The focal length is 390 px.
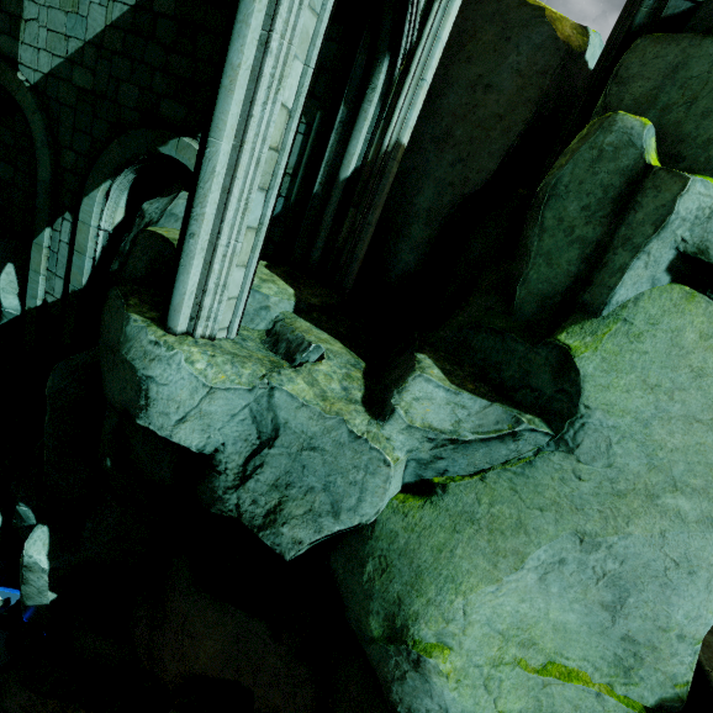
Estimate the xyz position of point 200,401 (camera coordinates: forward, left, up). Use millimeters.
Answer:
(4135, 1627, -468)

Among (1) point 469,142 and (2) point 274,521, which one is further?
(1) point 469,142

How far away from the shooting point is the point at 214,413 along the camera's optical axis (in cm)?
425

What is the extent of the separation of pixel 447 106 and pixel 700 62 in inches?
138

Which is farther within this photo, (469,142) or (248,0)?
(469,142)

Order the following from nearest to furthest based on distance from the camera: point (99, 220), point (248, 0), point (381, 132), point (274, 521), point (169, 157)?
point (248, 0) < point (274, 521) < point (381, 132) < point (169, 157) < point (99, 220)

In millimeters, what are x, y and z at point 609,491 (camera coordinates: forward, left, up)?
(3509, -2258, -1204)

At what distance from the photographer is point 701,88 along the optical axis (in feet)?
12.0

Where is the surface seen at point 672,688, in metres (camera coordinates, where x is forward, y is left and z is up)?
(3.40, -2.72, -2.86)

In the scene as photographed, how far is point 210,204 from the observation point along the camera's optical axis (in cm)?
385

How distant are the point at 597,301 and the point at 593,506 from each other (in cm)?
191

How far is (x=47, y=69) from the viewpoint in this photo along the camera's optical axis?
8033 mm

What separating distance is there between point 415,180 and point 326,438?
4.82m

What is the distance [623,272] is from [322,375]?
3190 mm

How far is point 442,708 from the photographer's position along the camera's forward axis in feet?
11.4

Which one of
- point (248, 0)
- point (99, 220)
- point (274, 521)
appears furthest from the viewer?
point (99, 220)

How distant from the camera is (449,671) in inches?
137

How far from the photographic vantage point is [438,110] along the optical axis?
6.52 meters

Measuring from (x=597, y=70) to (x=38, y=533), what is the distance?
12713 mm

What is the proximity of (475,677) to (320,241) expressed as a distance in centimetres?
590

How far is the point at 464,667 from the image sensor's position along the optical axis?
349cm

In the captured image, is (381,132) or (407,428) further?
(381,132)

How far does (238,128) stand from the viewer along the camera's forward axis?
3694 millimetres
